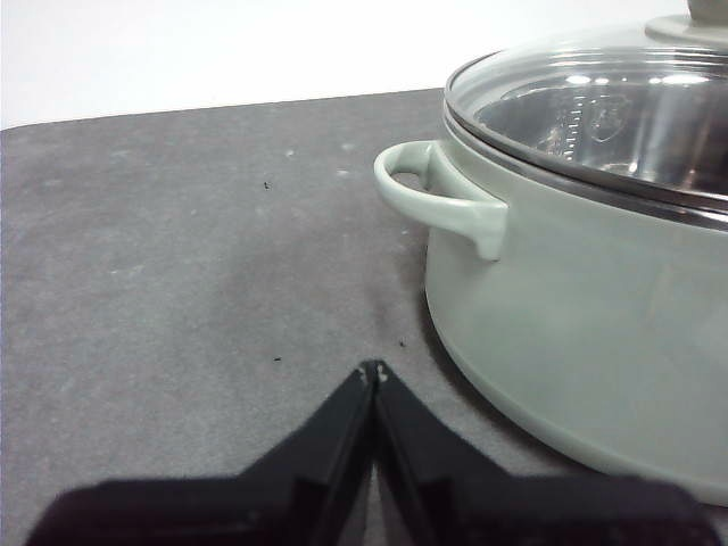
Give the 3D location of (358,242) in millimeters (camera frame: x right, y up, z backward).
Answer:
(-11, 24, -402)

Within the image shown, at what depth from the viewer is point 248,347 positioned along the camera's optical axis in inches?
12.13

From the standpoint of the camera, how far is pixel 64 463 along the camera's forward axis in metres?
0.246

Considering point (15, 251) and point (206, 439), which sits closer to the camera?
point (206, 439)

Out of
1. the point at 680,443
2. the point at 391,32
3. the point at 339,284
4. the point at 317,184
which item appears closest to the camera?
the point at 680,443

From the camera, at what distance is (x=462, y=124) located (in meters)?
0.214

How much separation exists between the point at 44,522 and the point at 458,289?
0.640 feet

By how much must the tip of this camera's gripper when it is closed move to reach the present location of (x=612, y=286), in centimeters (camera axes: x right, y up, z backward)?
(7.8, 2.3, -3.6)

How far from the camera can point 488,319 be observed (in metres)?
0.217

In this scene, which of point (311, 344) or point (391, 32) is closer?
point (311, 344)

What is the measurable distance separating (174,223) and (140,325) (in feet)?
0.443

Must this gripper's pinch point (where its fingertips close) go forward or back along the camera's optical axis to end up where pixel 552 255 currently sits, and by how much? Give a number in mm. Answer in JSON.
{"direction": "forward", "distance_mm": 46}

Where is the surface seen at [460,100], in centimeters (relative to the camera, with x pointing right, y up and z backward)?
(4.1, 8.2, -24.5)

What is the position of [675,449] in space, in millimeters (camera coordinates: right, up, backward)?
(109, -64, -187)

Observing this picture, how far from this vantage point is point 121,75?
671mm

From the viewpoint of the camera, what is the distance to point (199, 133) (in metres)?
0.623

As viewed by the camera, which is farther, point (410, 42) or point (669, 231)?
point (410, 42)

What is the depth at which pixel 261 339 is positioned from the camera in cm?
31.4

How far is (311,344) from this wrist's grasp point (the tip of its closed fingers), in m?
0.180

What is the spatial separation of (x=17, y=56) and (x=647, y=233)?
0.752m

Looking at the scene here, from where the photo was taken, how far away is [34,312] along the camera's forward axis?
343mm

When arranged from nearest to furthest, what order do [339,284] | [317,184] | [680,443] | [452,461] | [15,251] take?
[452,461], [680,443], [339,284], [15,251], [317,184]

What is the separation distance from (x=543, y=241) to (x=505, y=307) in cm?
3.6

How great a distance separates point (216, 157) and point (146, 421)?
0.360 meters

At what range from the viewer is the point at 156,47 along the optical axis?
2.167ft

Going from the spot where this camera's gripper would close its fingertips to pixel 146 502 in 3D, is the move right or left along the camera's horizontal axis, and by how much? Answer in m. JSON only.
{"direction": "left", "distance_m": 0.024}

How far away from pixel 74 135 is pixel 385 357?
1.781ft
